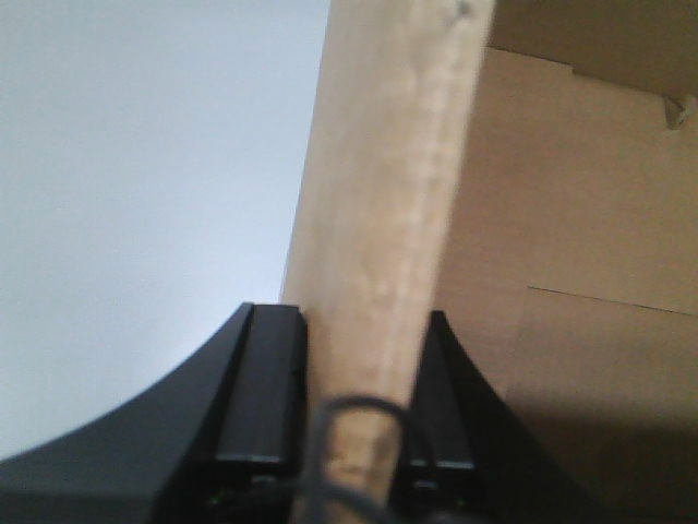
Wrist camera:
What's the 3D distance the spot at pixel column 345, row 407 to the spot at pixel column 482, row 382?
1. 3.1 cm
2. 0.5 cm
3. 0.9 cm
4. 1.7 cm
1
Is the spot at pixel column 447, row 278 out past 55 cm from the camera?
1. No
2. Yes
1
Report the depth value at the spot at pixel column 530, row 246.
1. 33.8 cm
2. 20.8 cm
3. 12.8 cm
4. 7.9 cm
1
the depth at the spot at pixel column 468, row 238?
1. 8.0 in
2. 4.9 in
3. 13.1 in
3
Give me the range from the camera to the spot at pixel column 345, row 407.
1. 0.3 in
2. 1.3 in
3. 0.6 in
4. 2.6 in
4
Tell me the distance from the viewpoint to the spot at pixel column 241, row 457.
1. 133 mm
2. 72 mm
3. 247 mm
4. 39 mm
2
